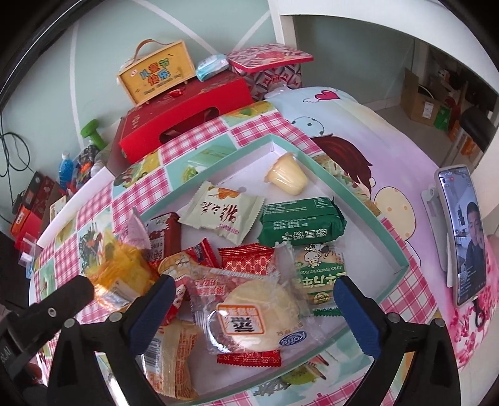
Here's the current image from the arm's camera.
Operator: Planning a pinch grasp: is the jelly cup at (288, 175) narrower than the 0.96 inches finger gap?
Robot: no
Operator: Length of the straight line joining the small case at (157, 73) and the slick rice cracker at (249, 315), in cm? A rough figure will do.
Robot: ~59 centimeters
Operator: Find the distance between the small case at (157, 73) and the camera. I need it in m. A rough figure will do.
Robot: ~0.37 meters
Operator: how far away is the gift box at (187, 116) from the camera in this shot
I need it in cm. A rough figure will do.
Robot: ~38 centimeters
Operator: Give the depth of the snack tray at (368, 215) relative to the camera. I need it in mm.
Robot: ~163 millimeters
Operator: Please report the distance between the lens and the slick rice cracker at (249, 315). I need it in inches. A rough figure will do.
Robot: ~4 inches
